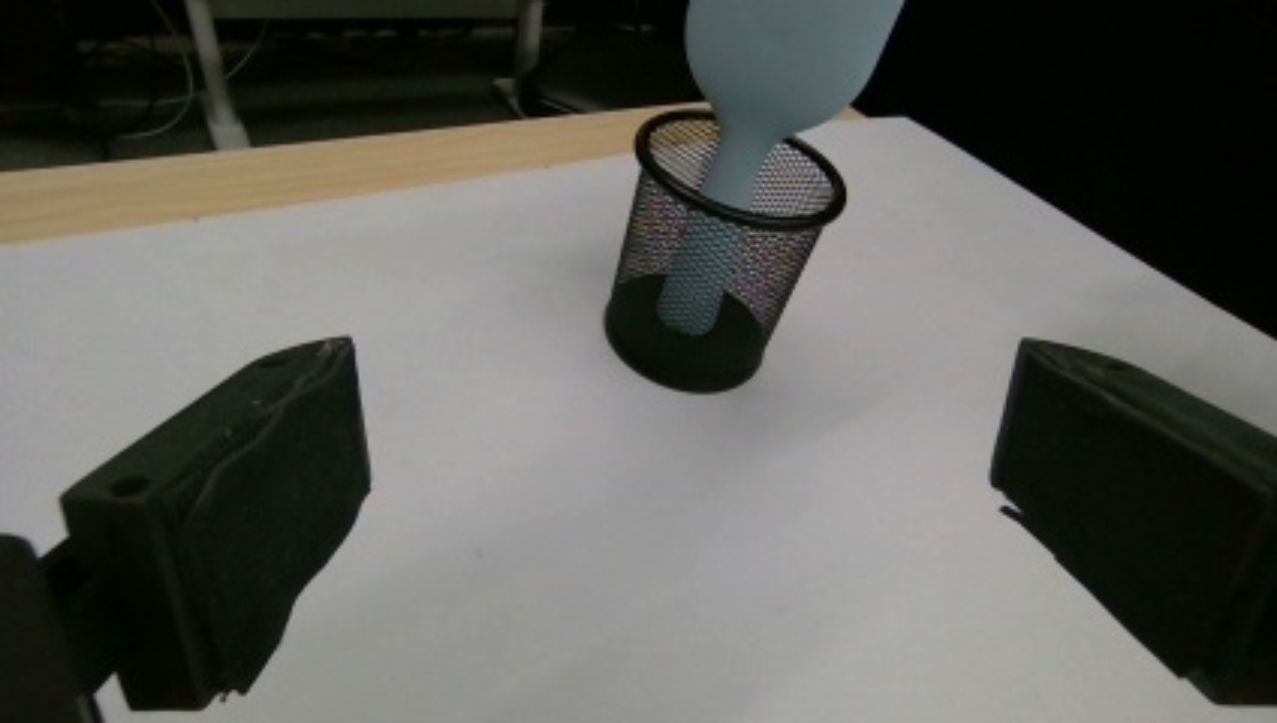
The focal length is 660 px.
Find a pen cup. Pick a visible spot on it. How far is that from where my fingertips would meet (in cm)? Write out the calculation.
Where the fingertips would meet: pixel (696, 373), depth ≈ 11.2 cm
Pen cup: pixel (694, 363), depth ≈ 29.8 cm
Forward = object depth - fingertip depth = 29.8 - 11.2 = 18.6 cm
Right of the fingertips ≈ 1.6 cm
Down from the fingertips ≈ -0.2 cm
Total distance = √(forward² + right² + down²) = √(18.6² + 1.6² + (-0.2)²) = 18.7 cm
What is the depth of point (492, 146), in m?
0.47
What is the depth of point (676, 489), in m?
0.27
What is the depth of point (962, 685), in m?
0.23
